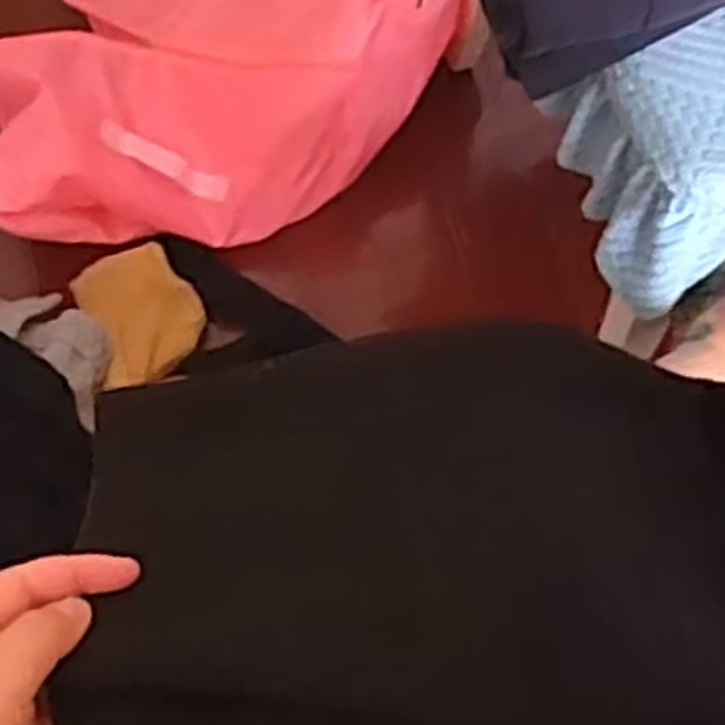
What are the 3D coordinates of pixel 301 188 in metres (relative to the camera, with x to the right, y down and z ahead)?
(-0.065, -0.185, 1.200)

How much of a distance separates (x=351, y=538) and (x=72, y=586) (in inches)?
4.40

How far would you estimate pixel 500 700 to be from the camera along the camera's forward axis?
0.46 m

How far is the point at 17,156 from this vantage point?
1093mm

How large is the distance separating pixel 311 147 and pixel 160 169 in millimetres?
158

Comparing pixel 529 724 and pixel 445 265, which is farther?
pixel 445 265

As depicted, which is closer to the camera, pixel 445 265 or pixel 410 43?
pixel 410 43

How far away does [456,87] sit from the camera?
1.34m

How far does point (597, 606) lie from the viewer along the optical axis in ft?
1.58

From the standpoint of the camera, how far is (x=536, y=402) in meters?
0.50

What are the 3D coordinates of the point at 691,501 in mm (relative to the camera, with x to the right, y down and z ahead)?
(139, 59, 497)

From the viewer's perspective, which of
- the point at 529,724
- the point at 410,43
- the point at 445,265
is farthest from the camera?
the point at 445,265

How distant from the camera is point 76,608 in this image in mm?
427

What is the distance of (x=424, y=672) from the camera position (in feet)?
1.48

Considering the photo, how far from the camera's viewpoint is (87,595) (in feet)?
1.43

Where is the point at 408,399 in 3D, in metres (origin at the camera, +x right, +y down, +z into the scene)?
(0.019, 0.015, 0.483)

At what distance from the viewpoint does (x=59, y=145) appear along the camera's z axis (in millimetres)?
1100

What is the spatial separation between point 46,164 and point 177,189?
14.7 cm

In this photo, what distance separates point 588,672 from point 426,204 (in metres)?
0.99

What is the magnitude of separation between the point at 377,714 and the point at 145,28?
0.98 m

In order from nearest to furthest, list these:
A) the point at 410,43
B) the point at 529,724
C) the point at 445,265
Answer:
the point at 529,724 → the point at 410,43 → the point at 445,265

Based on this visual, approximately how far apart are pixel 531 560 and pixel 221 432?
0.14 m
